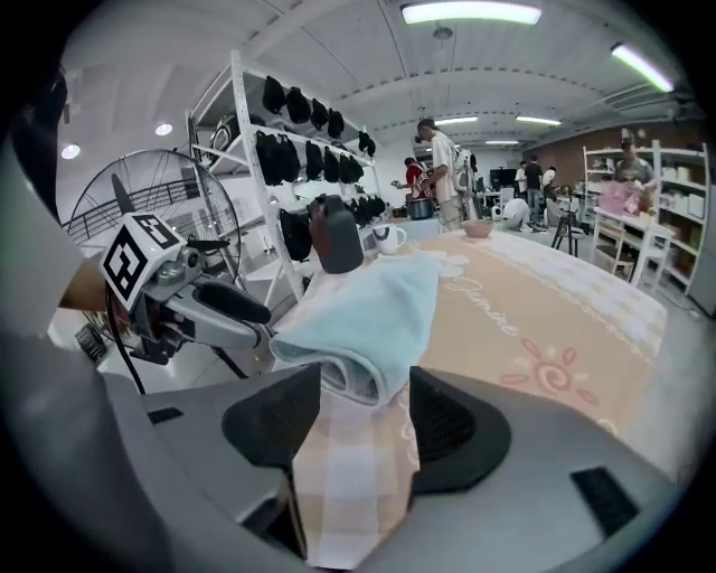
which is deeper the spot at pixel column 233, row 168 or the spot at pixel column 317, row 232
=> the spot at pixel column 233, row 168
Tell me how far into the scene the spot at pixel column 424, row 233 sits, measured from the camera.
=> Somewhere near 1636 mm.
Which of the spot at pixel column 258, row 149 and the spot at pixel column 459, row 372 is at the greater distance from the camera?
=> The spot at pixel column 258, row 149 is further away.
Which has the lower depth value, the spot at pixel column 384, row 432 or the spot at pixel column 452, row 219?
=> The spot at pixel column 384, row 432, it seems.
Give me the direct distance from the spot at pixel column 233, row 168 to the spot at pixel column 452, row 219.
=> 1827 mm or so.
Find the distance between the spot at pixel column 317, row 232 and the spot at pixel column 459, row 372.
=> Looks like 419 mm.
